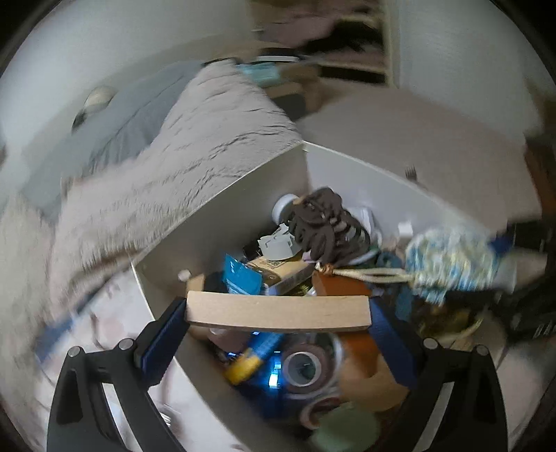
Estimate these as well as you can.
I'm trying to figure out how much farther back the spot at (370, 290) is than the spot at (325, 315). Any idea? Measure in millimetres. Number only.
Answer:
79
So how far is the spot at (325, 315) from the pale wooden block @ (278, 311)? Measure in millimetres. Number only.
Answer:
24
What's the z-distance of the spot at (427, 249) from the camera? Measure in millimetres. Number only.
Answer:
137
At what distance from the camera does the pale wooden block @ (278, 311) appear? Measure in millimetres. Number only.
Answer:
102
